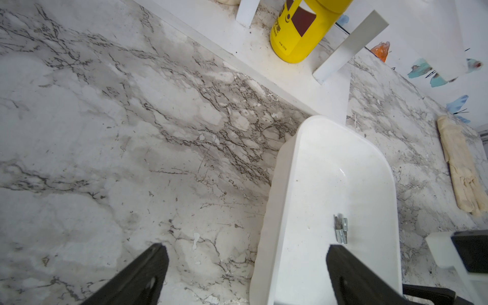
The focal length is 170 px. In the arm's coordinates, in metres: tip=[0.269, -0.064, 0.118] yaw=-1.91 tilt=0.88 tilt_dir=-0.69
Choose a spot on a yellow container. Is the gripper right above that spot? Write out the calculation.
Yellow container: at (298, 31)
Spot straight below the gripper: (208, 236)
Gap right in the picture ≈ 0.092 m
Gap up in the picture ≈ 0.245 m
Picture right, in the arm's axes = (cos(yaw), sin(yaw)) = (cos(-1.91), sin(-1.91)) = (-0.333, -0.943)
Picture up, in the arm's axes = (-sin(yaw), cos(yaw)) = (0.943, -0.333)
Move = gap right × picture right + gap up × picture up = 0.092 × (-0.333, -0.943) + 0.245 × (0.943, -0.333) = (0.200, -0.168) m
Target = tip + move = (0.269, -0.064) + (0.200, -0.168) = (0.469, -0.232) m
Distance to move = √(0.200² + (-0.168)²) = 0.261 m
Lined up (within 0.02 m)? 0.261 ≥ 0.02, so no
